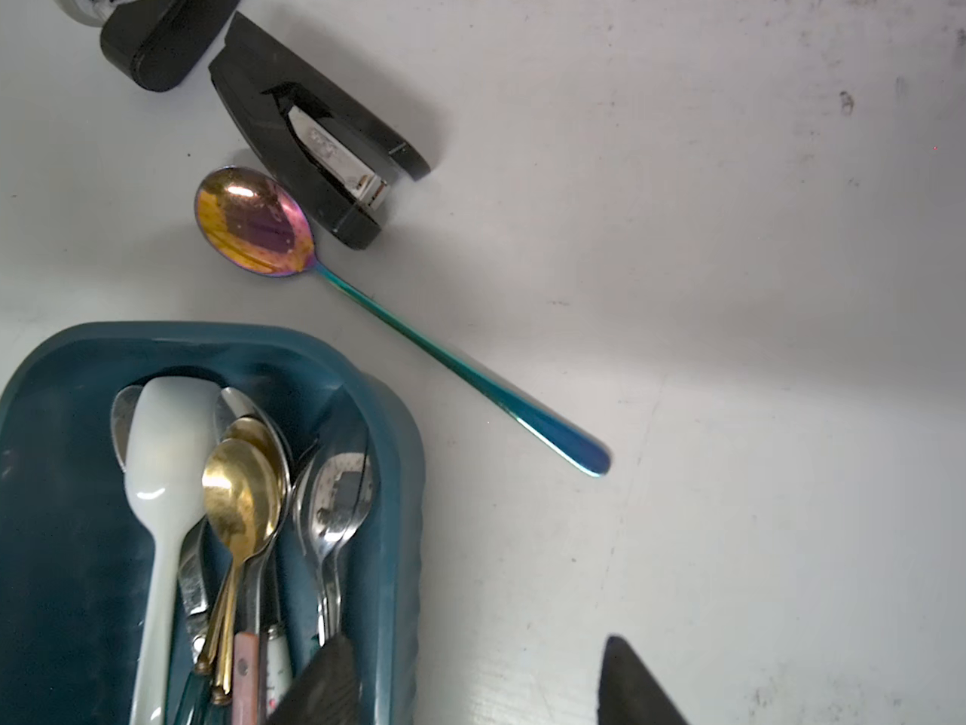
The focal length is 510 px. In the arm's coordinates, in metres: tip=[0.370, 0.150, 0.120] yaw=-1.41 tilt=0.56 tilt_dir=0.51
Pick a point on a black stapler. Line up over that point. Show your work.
Black stapler: at (316, 132)
Going straight down, the gripper lands at: (519, 529)
Error right in the picture: about -0.081 m
Error up in the picture: about 0.151 m
Picture right, in the arm's axes = (cos(yaw), sin(yaw)) = (cos(-1.41), sin(-1.41)) = (0.160, -0.987)
Picture up, in the arm's axes = (-sin(yaw), cos(yaw)) = (0.987, 0.160)
Move = error right * picture right + error up * picture up = -0.081 * (0.160, -0.987) + 0.151 * (0.987, 0.160) = (0.136, 0.104) m
Goal = tip + move = (0.370, 0.150) + (0.136, 0.104) = (0.506, 0.254) m
Distance to move = sqrt(0.136^2 + 0.104^2) = 0.171 m
Lined up before moving (within 0.02 m)? 0.171 >= 0.02, so no
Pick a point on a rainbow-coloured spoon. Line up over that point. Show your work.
Rainbow-coloured spoon: at (252, 221)
Going straight down, the gripper lands at: (519, 529)
Error right in the picture: about -0.112 m
Error up in the picture: about 0.120 m
Picture right, in the arm's axes = (cos(yaw), sin(yaw)) = (cos(-1.41), sin(-1.41)) = (0.160, -0.987)
Picture up, in the arm's axes = (-sin(yaw), cos(yaw)) = (0.987, 0.160)
Move = error right * picture right + error up * picture up = -0.112 * (0.160, -0.987) + 0.120 * (0.987, 0.160) = (0.101, 0.130) m
Goal = tip + move = (0.370, 0.150) + (0.101, 0.130) = (0.471, 0.280) m
Distance to move = sqrt(0.101^2 + 0.130^2) = 0.165 m
Lined up before moving (within 0.02 m)? 0.165 >= 0.02, so no
